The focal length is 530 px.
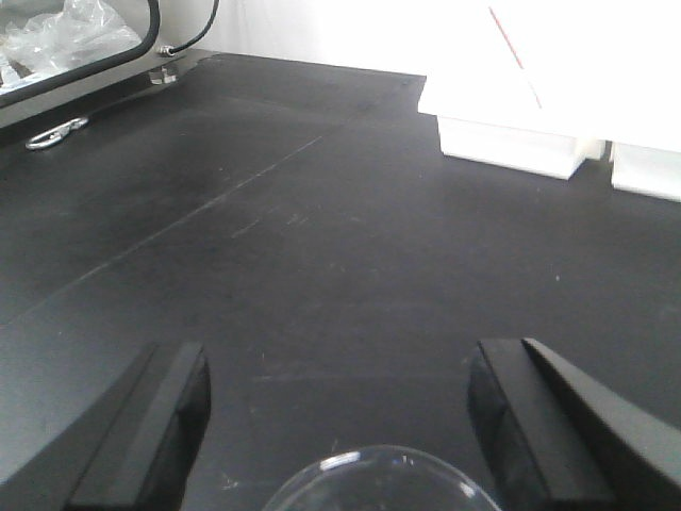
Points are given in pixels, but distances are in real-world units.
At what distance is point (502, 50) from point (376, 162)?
0.559ft

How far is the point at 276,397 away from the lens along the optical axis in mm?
300

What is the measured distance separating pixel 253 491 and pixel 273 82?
0.659 metres

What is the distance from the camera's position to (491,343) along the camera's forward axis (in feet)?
0.339

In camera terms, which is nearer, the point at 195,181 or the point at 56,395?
the point at 56,395

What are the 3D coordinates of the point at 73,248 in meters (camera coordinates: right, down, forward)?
(-0.235, 0.009, 0.467)

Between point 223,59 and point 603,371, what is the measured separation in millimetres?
848

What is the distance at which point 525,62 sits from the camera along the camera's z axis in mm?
528

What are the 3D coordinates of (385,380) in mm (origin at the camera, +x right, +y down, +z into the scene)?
(26, 81, 301)

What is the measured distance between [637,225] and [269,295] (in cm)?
27.8

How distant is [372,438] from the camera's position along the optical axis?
27.1cm

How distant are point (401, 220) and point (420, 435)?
0.206 m

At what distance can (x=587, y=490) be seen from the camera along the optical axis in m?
0.070

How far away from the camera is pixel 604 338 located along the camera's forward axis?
12.15 inches

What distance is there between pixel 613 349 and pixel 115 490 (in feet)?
0.981

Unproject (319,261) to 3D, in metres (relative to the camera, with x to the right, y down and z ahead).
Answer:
(-0.015, 0.018, 0.405)

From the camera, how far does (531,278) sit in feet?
1.180

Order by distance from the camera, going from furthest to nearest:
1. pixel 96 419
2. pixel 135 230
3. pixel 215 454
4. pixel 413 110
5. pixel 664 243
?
pixel 413 110, pixel 135 230, pixel 664 243, pixel 215 454, pixel 96 419

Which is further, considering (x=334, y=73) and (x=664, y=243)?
(x=334, y=73)

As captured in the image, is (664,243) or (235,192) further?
(235,192)

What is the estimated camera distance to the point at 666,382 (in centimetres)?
27.8

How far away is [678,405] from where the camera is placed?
26.7cm

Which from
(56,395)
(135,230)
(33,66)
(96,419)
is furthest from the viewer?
(33,66)
